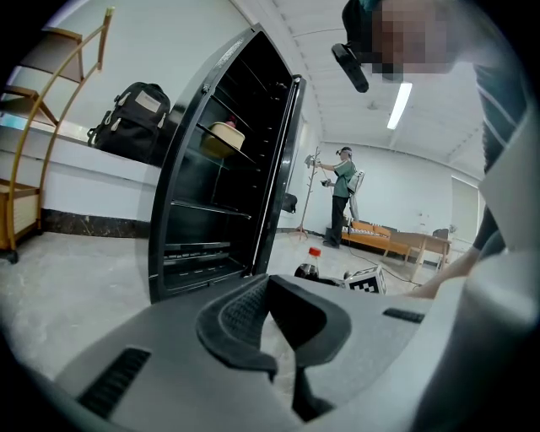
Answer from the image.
Which of the point at x=236, y=124 and the bottle at x=308, y=268 is the camera farther from?

point at x=236, y=124

i need the depth for the point at x=317, y=134
Give it in cm.

307

Please give distance of the bottle at x=308, y=268 from the point at x=317, y=134. Give it in cm.

384

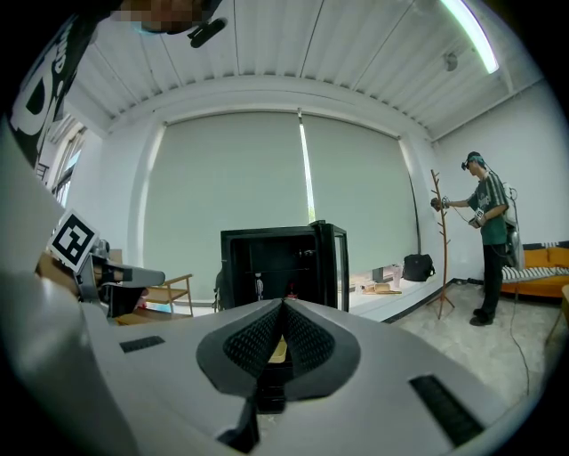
Which of the open fridge at x=284, y=263 and the point at x=360, y=119 is the camera farther from?

point at x=360, y=119

i need the depth for the point at x=230, y=271
Give it in cm.

45

Please give distance of the open fridge at x=284, y=263 from the point at x=230, y=271. Give it in cm.

38

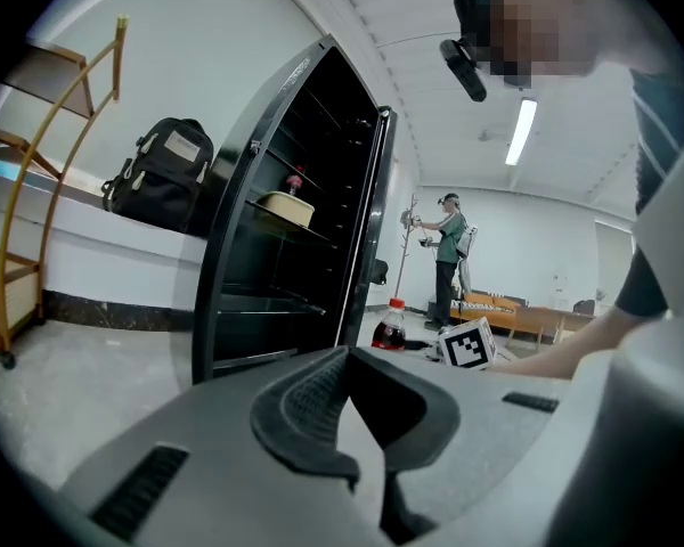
Which of the bottle at x=392, y=326 and the point at x=478, y=187 is the camera farther from?

point at x=478, y=187

i need the depth for the point at x=357, y=247
Give it in cm.

50

Please give distance of the point at x=214, y=312 from the bottle at x=392, y=326. Give it in cm.

30

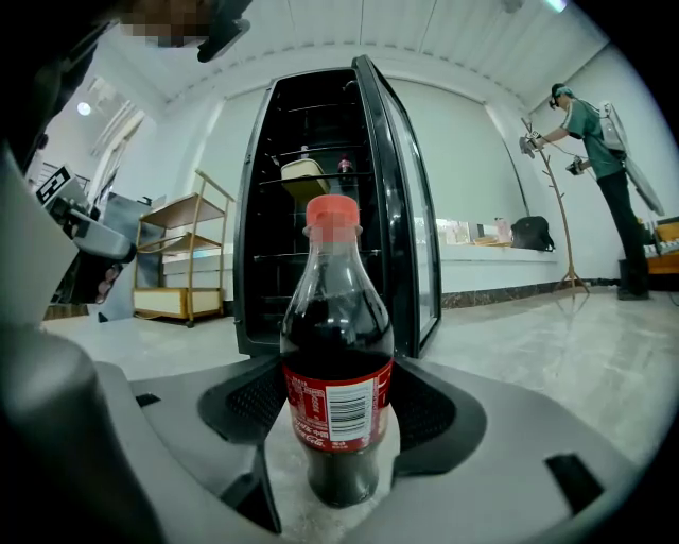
Which of the soda bottle at x=335, y=361 and the fridge door at x=408, y=202 is the camera farther from?

fridge door

i need the depth for the point at x=439, y=217
Give it in cm.

108

Please give distance of the fridge door at x=408, y=202 from the point at x=243, y=157. Give it in cm.

157

